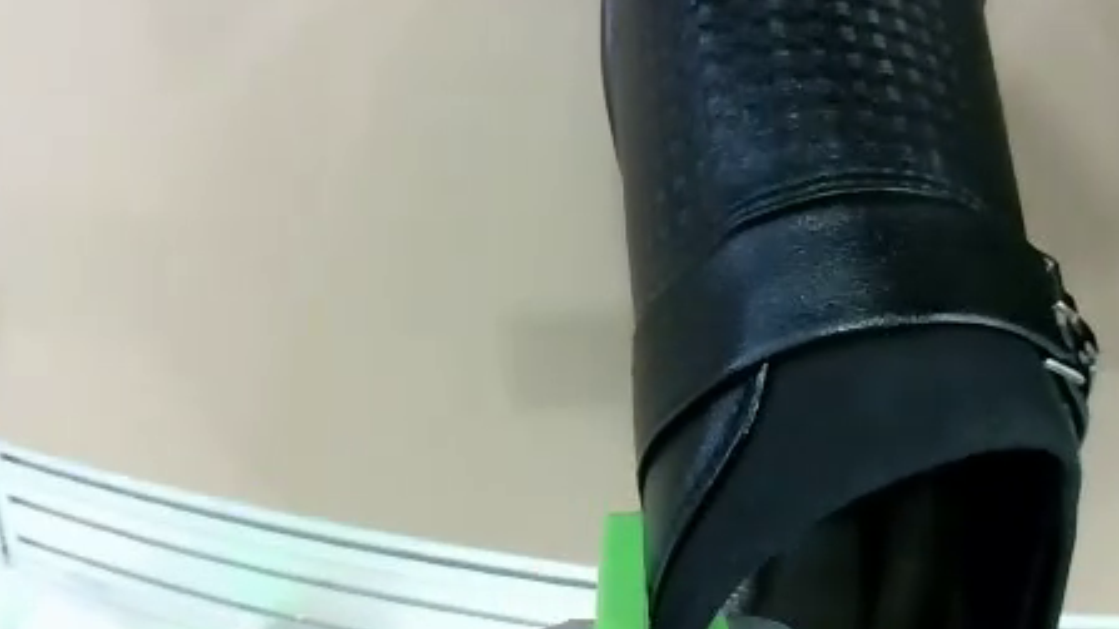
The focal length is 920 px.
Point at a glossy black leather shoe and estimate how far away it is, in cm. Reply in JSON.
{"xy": [862, 372], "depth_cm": 10.7}
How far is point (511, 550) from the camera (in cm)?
28.1
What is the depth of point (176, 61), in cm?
23.6
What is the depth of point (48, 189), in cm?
25.2
